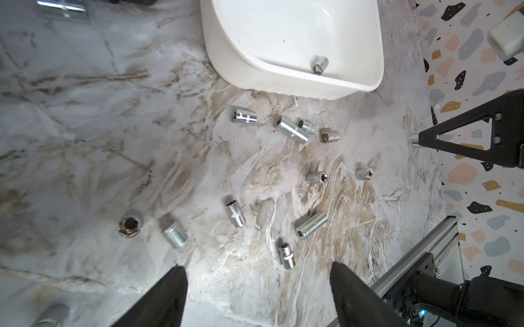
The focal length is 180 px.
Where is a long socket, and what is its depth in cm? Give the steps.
Pixel: (317, 220)
Edge pixels: (297, 235), (326, 214)
Size in pixels = sqrt((326 - 297)**2 + (235 - 214)**2) = 36 px
True size ~ 4.9 cm
Depth = focal length * true size / size in pixels = 180 * 4.9 / 36 = 24.5 cm
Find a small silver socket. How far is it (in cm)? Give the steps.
Pixel: (317, 177)
Edge pixels: (305, 177), (327, 177)
Size in pixels = 327 - 305 = 22 px
True size ~ 2.9 cm
Depth = focal length * true size / size in pixels = 180 * 2.9 / 22 = 23.7 cm
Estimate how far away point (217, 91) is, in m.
0.203
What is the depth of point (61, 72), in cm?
14.2
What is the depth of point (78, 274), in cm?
14.0
